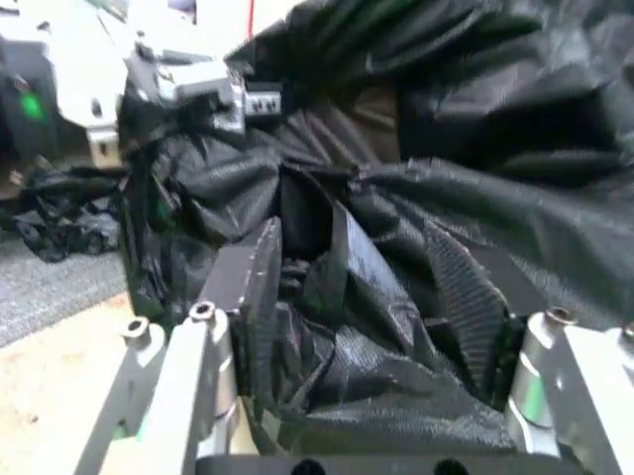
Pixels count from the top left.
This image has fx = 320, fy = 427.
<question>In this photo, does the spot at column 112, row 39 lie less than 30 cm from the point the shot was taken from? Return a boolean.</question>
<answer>True</answer>
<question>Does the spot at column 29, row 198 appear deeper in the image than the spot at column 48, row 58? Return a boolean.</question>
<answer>True</answer>
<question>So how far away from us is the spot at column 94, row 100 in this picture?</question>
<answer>About 14.9 cm.</answer>
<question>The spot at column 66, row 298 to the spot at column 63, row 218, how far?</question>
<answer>About 16.0 cm.</answer>
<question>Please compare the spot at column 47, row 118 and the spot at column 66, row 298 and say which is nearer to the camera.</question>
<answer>The spot at column 47, row 118.</answer>
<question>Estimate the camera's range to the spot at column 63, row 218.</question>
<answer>About 68.5 cm.</answer>
